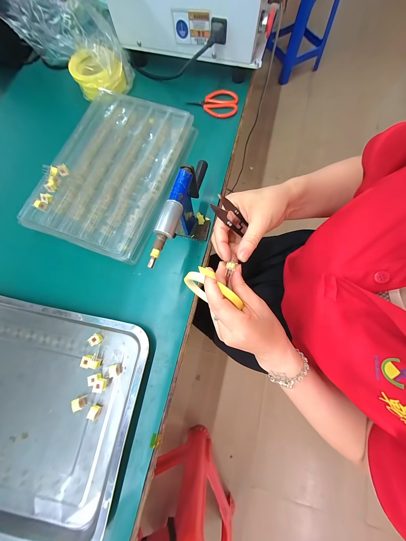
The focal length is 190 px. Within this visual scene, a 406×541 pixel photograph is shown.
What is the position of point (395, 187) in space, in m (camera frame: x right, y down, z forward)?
(0.182, -0.079, 0.179)

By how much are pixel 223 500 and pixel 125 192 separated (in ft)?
3.68

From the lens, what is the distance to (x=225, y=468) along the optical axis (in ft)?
2.80

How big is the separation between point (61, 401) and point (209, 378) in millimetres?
793

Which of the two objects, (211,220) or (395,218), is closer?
(395,218)

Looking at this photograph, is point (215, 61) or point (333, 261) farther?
point (215, 61)

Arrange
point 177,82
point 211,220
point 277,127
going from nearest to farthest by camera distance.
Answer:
point 211,220
point 177,82
point 277,127

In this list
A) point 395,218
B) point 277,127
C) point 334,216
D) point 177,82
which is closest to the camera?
point 395,218

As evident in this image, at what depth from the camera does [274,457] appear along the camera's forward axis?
0.87 meters

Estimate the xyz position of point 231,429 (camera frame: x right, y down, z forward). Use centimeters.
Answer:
(13.9, 76.1, 90.5)

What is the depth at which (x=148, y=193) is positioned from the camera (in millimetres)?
365

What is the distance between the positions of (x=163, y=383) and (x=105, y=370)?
9.6 cm

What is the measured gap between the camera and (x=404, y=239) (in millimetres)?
169

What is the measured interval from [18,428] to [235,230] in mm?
442

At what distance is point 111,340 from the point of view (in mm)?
315

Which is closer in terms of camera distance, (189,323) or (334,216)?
(334,216)

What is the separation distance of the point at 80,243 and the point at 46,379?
226 mm

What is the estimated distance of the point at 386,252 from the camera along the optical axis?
179mm

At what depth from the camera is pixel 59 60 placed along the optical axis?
17.44 inches

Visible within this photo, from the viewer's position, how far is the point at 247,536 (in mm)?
792

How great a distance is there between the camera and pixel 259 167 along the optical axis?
125.0 centimetres

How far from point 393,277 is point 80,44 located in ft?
2.22

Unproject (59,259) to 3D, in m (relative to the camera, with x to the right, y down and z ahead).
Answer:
(-0.273, -0.021, 0.359)
